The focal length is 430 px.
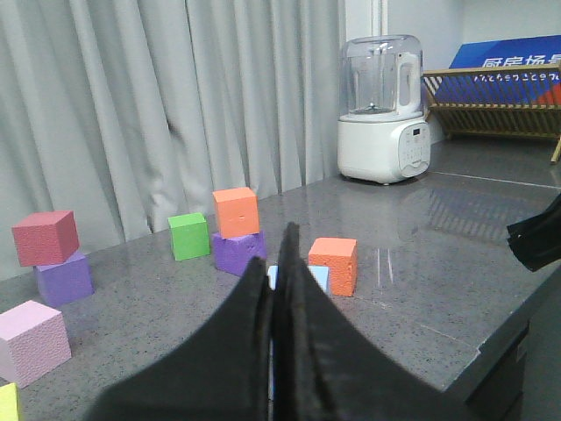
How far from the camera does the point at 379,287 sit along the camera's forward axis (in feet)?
2.01

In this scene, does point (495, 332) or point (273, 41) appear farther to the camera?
point (273, 41)

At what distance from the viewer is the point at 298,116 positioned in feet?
3.69

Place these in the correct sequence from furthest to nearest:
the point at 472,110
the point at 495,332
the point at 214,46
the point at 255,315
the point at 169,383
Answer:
the point at 472,110 > the point at 214,46 > the point at 495,332 > the point at 255,315 > the point at 169,383

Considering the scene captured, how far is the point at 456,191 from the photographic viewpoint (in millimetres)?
1020

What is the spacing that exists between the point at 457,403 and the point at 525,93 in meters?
1.55

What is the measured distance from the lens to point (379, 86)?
1.11 meters

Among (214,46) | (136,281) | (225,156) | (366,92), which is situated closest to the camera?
(136,281)

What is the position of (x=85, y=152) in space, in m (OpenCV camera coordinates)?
(-0.347, -0.069, 0.767)

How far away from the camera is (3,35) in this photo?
0.67 metres

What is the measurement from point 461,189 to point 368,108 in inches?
12.26

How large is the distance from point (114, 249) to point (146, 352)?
35.3 centimetres

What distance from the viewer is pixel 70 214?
648 mm

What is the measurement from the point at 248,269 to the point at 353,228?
74.0 centimetres

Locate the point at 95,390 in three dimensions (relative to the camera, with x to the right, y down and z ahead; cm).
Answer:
(-19.2, 20.6, 44.8)

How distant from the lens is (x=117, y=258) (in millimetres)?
772

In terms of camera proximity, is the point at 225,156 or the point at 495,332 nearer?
the point at 495,332

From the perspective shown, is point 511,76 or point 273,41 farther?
point 511,76

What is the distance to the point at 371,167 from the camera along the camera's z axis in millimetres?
1086

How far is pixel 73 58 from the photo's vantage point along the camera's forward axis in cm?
74.4

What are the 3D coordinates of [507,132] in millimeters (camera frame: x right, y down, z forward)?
(772, -199, 1481)

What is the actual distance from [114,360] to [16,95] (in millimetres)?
466

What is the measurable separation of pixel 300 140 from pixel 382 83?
25.5 centimetres
